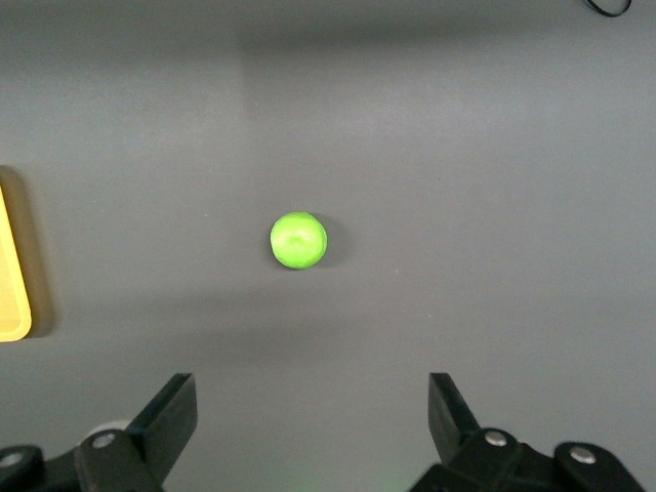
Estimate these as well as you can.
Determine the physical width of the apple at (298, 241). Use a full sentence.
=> Edge to edge, the apple at (298, 241) spans 7.7cm.
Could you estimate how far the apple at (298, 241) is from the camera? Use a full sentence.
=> The camera's distance to the apple at (298, 241) comes out to 52.0cm.
